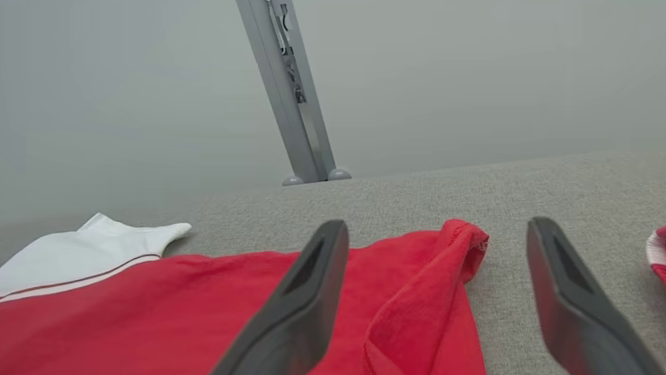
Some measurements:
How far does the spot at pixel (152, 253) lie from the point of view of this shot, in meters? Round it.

0.37 m from the camera.

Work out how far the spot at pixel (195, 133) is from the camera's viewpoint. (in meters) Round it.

Depth: 0.78 m.

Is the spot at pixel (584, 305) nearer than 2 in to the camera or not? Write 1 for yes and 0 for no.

0

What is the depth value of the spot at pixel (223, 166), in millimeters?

About 804 mm.

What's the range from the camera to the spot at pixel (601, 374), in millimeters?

Estimated at 61 mm.

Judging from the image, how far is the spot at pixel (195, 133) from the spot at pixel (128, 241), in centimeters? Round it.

I'd say 42 cm.

